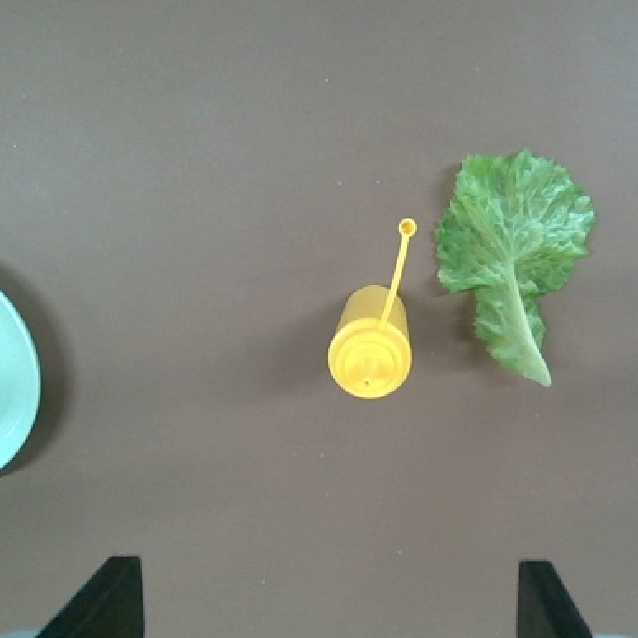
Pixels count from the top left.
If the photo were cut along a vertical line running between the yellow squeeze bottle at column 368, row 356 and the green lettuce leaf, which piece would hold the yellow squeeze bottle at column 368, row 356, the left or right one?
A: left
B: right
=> A
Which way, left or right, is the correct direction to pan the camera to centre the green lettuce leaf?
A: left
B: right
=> B
